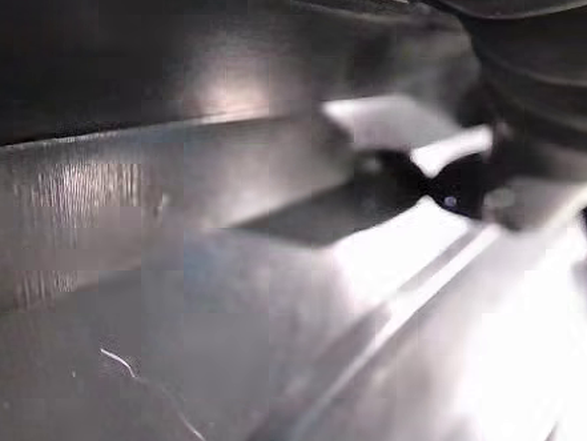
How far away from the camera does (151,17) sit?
0.05 metres

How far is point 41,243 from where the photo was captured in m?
0.06

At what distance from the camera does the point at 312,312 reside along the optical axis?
0.10m

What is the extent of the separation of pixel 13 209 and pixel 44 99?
0.02m

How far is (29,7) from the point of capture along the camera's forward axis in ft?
0.14

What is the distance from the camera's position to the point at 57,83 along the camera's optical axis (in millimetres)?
53

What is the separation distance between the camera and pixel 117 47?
54mm

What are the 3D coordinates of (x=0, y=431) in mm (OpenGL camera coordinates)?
(-42, -30, -57)

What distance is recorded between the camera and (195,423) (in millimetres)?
80

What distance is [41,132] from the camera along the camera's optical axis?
0.06 m

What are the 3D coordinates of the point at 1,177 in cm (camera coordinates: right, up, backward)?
(-4.1, 0.6, -5.6)

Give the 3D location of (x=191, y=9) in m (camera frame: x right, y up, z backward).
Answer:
(-0.014, 0.029, -0.055)

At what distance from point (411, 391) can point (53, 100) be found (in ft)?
0.38

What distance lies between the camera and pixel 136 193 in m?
0.07
